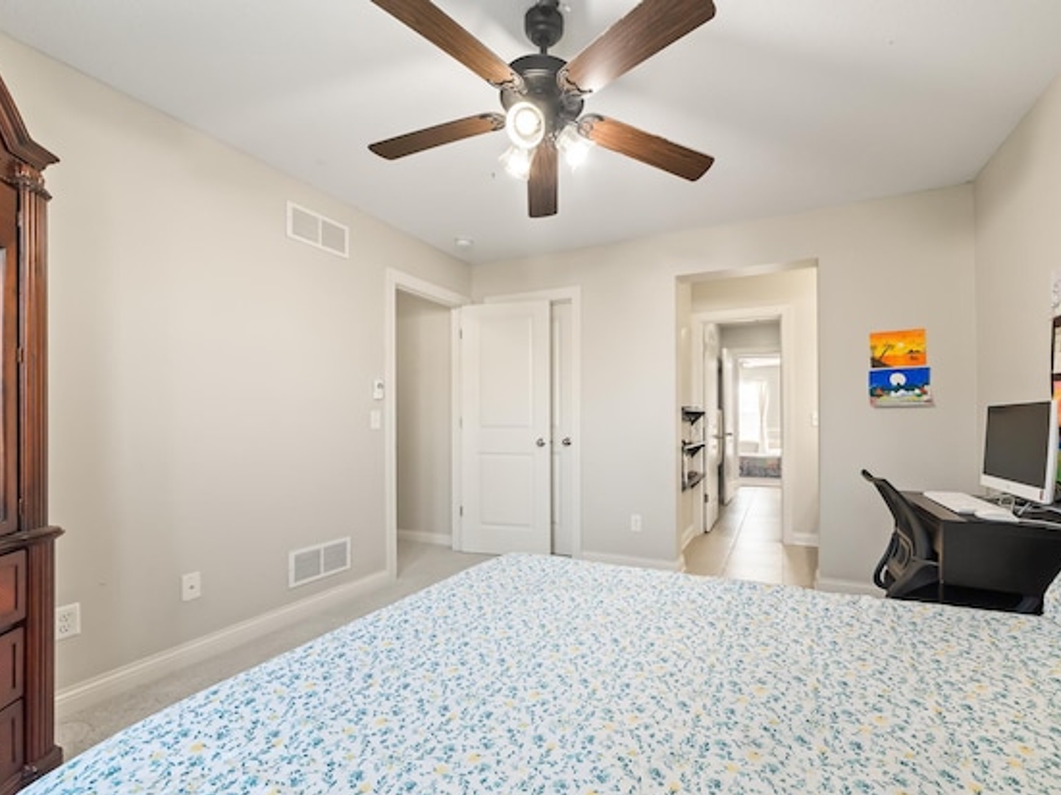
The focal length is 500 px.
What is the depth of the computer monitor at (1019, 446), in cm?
193.3
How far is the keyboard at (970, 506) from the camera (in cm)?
203.0
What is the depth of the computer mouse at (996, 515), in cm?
186.3
